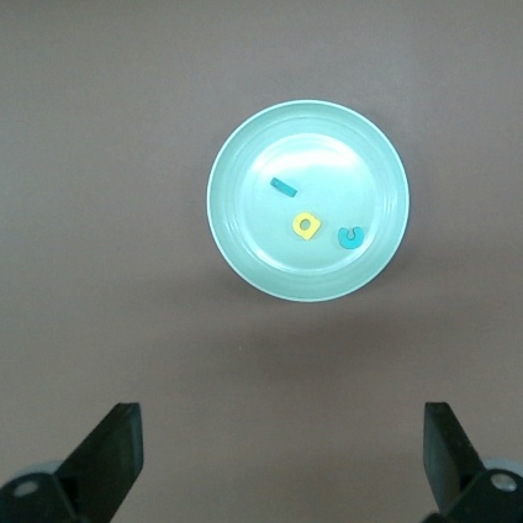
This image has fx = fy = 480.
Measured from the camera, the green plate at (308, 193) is 48.6 cm away.
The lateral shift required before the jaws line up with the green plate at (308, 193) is 0.4 cm right.
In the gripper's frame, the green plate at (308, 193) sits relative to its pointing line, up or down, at 7.4 cm up.
